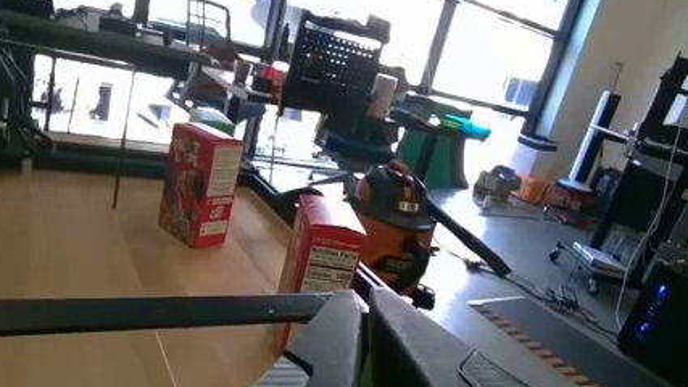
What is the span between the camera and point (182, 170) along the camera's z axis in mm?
560

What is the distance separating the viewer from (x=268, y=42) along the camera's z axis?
3814 millimetres

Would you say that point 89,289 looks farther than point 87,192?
No

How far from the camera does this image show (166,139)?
89.0 cm

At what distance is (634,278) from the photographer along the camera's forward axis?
3558 mm

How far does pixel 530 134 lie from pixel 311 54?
11.576ft

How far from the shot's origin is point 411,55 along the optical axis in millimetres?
4508

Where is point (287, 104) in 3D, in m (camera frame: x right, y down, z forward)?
(-0.282, -0.438, 2.607)

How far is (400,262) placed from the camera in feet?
7.942

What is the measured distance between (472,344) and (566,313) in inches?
36.93

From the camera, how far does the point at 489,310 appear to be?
2.757 metres

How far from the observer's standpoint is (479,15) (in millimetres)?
4621

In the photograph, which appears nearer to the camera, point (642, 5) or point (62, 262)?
point (62, 262)

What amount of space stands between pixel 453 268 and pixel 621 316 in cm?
102.8

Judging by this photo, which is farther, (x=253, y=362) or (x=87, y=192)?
(x=87, y=192)

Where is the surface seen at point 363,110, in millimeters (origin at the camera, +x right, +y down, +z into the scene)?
(100, -444, 2865)

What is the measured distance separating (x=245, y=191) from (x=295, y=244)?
0.406m

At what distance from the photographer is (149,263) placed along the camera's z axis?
50.0cm

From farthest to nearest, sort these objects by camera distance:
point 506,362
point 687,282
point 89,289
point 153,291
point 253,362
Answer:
1. point 687,282
2. point 506,362
3. point 153,291
4. point 253,362
5. point 89,289

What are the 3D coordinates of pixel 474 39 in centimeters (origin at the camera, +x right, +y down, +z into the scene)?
(113.3, -133.7, 470.1)

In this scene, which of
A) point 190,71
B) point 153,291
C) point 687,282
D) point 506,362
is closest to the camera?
point 153,291

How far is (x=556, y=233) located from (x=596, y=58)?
1.634 meters

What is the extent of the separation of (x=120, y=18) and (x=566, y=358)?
7.657 feet
